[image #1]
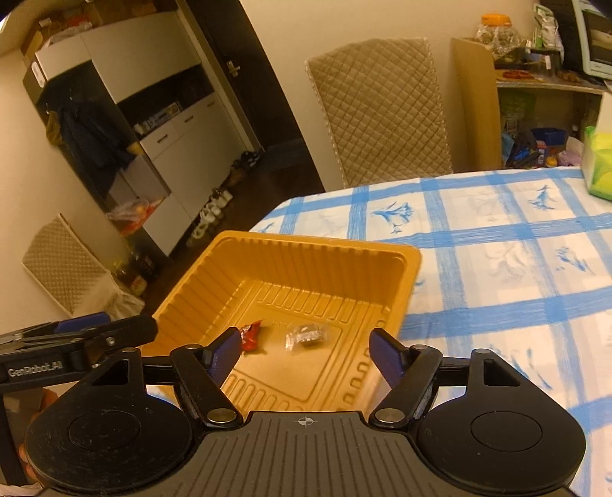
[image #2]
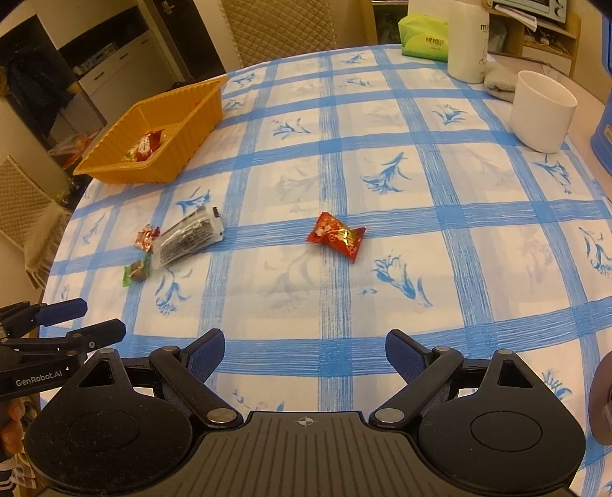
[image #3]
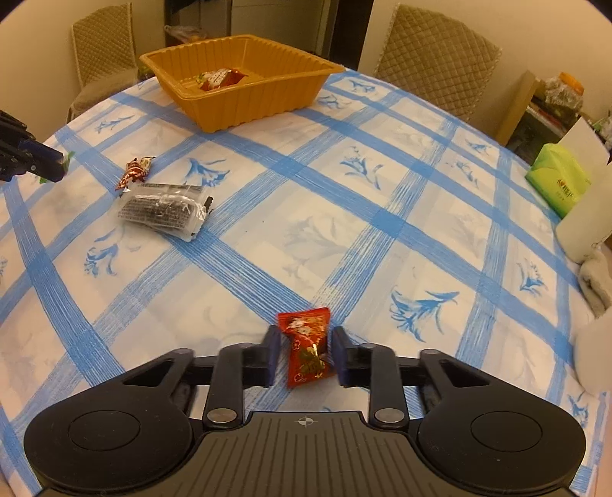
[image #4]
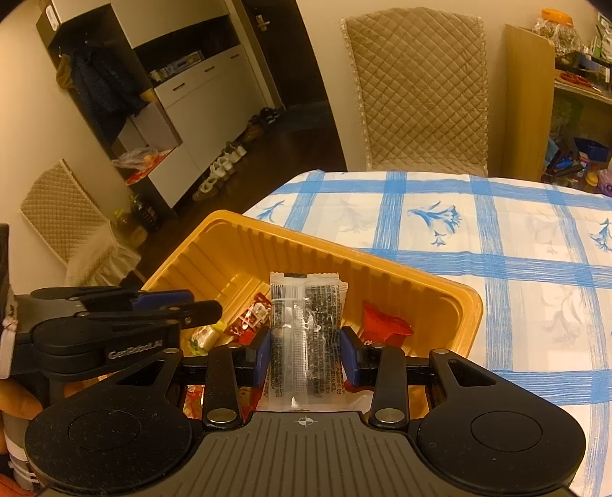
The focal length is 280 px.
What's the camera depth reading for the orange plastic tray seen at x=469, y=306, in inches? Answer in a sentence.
The range from the camera to the orange plastic tray seen at x=469, y=306 is 5.9 in.
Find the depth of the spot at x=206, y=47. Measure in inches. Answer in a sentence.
The camera sees the spot at x=206, y=47 at a depth of 75.6 in.
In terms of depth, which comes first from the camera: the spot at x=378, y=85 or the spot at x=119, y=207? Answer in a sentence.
Comparing how far the spot at x=378, y=85 and the spot at x=119, y=207 are from the camera, the nearer is the spot at x=378, y=85.
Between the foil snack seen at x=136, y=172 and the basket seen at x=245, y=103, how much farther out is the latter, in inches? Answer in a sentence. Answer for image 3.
The depth of the basket seen at x=245, y=103 exceeds that of the foil snack seen at x=136, y=172 by 2.1 in.
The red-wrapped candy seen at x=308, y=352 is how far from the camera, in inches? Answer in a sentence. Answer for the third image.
From the lens, the red-wrapped candy seen at x=308, y=352 is about 5.7 in away.
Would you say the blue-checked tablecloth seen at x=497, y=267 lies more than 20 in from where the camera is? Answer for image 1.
no
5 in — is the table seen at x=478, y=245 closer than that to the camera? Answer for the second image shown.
no
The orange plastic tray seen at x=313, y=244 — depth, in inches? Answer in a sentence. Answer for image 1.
The picture puts the orange plastic tray seen at x=313, y=244 at a depth of 11.6 in.
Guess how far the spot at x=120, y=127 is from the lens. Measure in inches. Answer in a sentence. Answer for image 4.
The spot at x=120, y=127 sits 60.4 in from the camera.
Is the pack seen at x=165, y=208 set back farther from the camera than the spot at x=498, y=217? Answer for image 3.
no
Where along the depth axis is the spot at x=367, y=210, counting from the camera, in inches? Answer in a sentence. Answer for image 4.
From where the picture was taken, the spot at x=367, y=210 is about 12.7 in away.
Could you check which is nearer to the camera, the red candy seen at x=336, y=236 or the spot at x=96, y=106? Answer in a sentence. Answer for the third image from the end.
Of the red candy seen at x=336, y=236 and the spot at x=96, y=106, the shallower in depth is the red candy seen at x=336, y=236.
